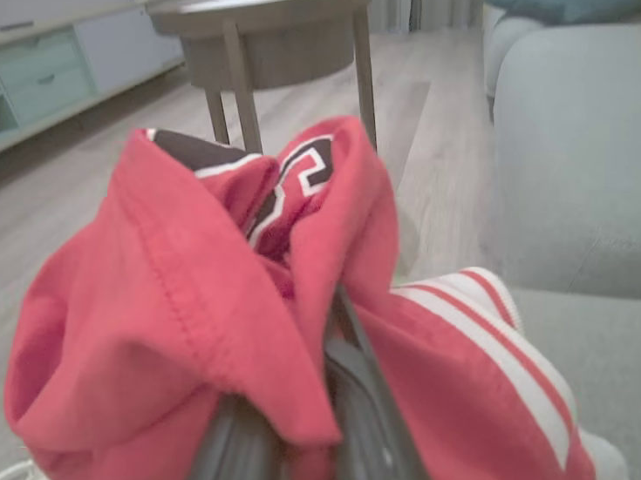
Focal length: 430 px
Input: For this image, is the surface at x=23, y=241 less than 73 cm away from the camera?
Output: No.
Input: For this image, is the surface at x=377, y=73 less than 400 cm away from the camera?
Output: Yes.
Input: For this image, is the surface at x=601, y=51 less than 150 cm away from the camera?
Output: Yes.
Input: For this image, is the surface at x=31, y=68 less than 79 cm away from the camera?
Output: No.
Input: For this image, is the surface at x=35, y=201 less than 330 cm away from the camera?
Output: Yes.
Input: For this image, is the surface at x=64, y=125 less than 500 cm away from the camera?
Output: Yes.
